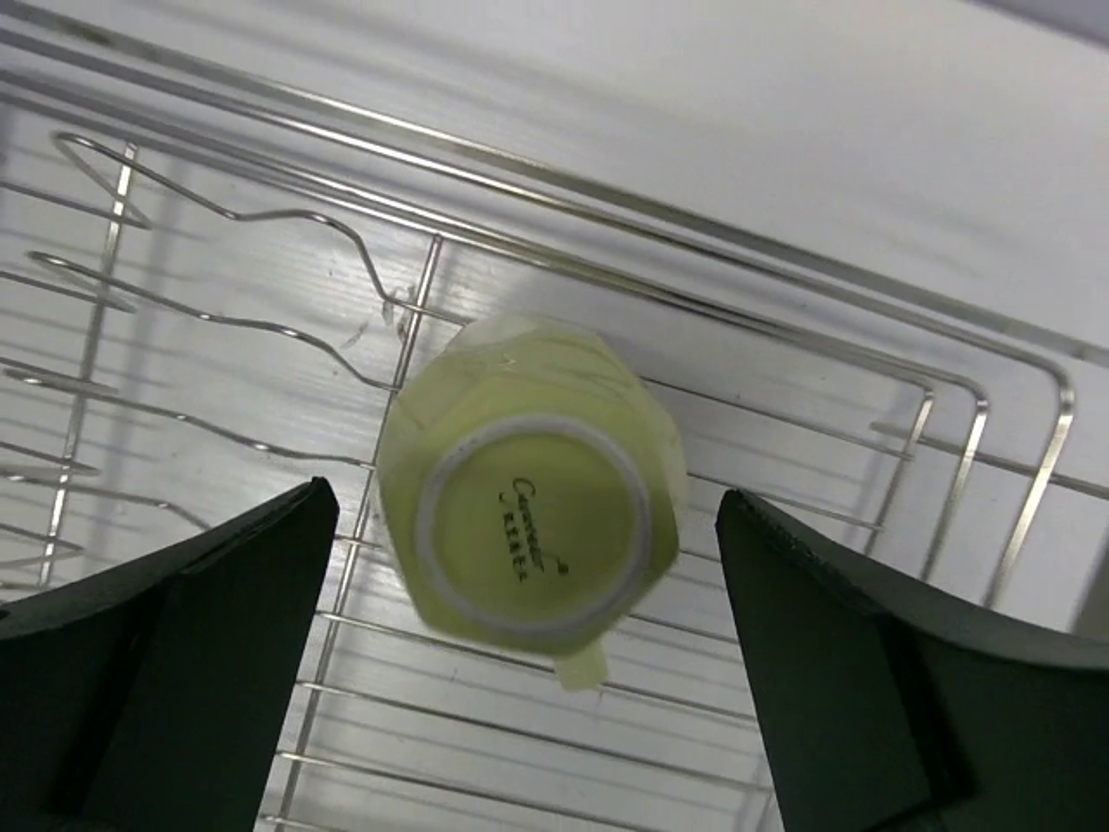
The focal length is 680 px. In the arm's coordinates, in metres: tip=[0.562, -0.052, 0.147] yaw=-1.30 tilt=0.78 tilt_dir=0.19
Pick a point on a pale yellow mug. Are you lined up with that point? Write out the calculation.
Pale yellow mug: at (529, 522)
Going straight down, the gripper lands at: (525, 501)
Error right in the picture: about 0.000 m
Error up in the picture: about -0.002 m
Picture right, in the arm's axes = (cos(yaw), sin(yaw)) = (cos(-1.30), sin(-1.30)) = (0.267, -0.964)
Picture up, in the arm's axes = (-sin(yaw), cos(yaw)) = (0.964, 0.267)
Move = error right * picture right + error up * picture up = 0.000 * (0.267, -0.964) + (-0.002) * (0.964, 0.267) = (-0.002, -0.001) m
Target = tip + move = (0.562, -0.052) + (-0.002, -0.001) = (0.560, -0.053) m
Distance to move = sqrt((-0.002)^2 + (-0.001)^2) = 0.002 m
Lined up (within 0.02 m)? 0.002 < 0.02, so yes
